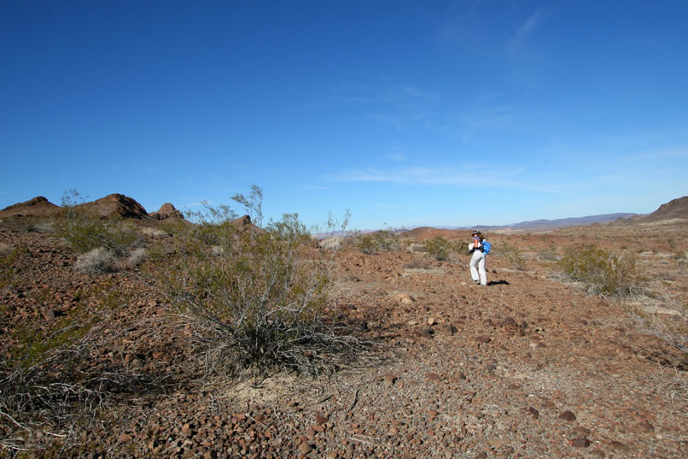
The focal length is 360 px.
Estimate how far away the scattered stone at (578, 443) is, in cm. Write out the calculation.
Opposite edges: (570, 442), (590, 442)
Real size ≈ 16.5 cm
Apparent size = 590 - 570 = 20 px
Depth = focal length × real size / apparent size = 360 × 16.5 / 20 = 297.0 cm
